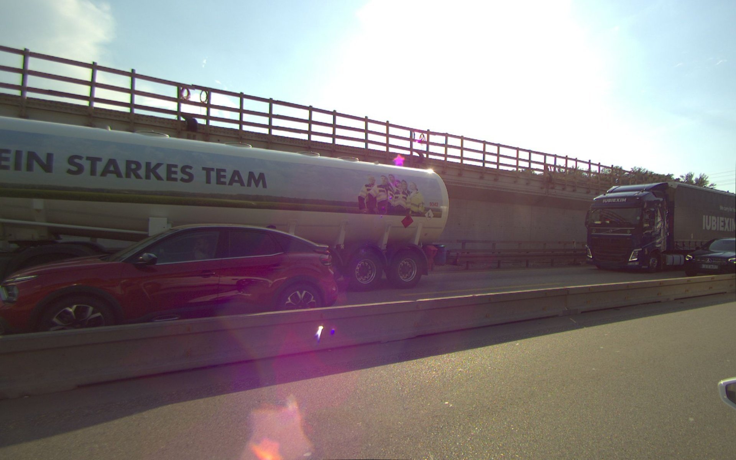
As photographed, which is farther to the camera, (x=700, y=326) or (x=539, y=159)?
(x=539, y=159)

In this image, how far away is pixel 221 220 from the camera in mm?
8048

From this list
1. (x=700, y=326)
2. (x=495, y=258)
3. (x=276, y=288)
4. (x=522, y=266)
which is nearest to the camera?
(x=276, y=288)

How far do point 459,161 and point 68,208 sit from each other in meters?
16.7

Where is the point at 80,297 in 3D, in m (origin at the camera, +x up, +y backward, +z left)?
(-0.71, -4.31, 3.31)

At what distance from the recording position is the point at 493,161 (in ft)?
68.9

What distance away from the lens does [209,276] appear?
499cm

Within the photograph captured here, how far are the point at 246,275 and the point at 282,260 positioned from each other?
1.90 feet

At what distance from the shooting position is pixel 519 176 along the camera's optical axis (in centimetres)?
2226

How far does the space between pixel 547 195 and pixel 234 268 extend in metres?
23.1

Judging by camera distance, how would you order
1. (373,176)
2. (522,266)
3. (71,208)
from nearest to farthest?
(71,208), (373,176), (522,266)

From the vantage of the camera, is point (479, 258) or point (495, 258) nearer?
point (495, 258)

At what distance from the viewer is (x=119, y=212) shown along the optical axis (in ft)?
23.7

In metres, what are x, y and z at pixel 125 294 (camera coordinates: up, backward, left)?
(-0.71, -4.56, 2.97)

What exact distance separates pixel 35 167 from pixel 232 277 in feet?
14.3

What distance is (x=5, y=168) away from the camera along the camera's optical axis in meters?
6.28

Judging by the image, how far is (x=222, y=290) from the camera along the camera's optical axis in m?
5.13

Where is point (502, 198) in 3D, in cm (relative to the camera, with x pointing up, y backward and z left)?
(198, -2296, -803)

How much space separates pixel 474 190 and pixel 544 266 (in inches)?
233

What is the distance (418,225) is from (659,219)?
532 inches

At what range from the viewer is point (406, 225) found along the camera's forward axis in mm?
10593

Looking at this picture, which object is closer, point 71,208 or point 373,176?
point 71,208

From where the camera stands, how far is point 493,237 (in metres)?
20.3
